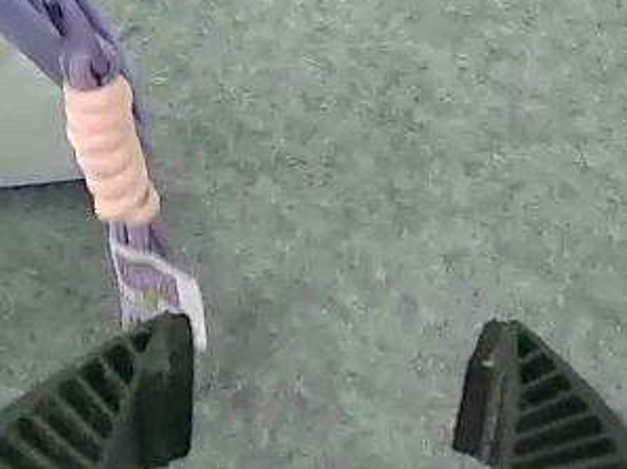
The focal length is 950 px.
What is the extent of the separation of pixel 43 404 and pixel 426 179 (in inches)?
11.18

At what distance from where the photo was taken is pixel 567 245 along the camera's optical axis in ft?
1.226

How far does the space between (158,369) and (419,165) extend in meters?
0.274

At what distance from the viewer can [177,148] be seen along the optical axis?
1.233 ft

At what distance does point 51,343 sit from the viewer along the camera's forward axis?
334mm

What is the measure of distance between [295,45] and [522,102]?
9.9cm

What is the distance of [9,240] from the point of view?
0.350 metres

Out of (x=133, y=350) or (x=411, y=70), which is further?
(x=411, y=70)

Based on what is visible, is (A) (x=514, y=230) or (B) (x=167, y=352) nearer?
(B) (x=167, y=352)

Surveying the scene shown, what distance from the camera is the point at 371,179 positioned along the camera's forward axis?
37.8cm

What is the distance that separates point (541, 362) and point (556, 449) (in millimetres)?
20

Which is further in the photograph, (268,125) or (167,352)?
(268,125)

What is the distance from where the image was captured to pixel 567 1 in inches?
16.93

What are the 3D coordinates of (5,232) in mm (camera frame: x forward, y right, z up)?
(352, -116, 1)

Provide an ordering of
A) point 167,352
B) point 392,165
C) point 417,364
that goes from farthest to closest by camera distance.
point 392,165
point 417,364
point 167,352

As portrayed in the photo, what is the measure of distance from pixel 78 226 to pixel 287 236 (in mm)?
79

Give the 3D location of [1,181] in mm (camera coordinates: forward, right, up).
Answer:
(340, -114, 19)

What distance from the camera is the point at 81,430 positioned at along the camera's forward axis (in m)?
0.108

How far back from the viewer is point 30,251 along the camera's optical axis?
0.349m

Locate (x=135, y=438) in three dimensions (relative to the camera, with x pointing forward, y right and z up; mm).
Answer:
(115, -22, -25)

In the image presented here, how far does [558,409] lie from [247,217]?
0.259 m

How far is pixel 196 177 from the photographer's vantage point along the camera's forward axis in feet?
1.216

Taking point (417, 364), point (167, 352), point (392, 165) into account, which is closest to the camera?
point (167, 352)
